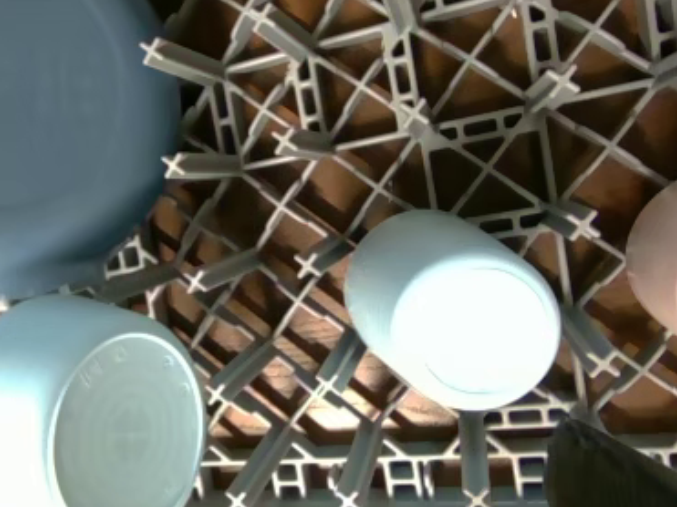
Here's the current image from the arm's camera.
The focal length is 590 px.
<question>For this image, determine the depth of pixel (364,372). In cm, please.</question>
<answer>34.7cm</answer>
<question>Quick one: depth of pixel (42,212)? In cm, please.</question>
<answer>25.3cm</answer>
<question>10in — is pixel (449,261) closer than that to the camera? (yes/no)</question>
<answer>yes</answer>
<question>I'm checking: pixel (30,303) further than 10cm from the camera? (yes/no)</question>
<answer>yes</answer>
